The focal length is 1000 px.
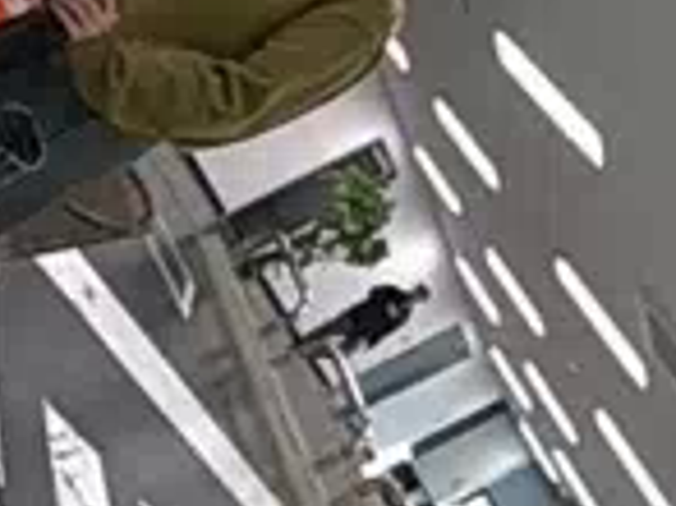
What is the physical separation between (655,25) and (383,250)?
14.917ft

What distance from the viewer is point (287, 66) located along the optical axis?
1614mm

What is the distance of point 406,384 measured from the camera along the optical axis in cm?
903.2

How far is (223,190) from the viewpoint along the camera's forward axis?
340.34 inches

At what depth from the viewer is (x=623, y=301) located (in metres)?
6.898

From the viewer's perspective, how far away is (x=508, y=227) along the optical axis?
813.5 centimetres

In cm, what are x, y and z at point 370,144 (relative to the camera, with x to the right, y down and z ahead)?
(28.0, -97.4, 886.4)

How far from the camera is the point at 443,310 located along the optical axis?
359.38 inches

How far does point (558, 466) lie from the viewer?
9060 millimetres

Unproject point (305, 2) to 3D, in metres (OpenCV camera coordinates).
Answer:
(-0.055, -0.422, 1.647)

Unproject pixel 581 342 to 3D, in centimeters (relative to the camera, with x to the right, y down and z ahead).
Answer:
(188.8, 68.2, 791.7)

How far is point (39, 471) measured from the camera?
3038 mm

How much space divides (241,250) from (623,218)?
3.575 m

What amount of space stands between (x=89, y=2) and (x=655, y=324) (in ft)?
18.891

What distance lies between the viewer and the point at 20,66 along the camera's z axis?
1654 mm
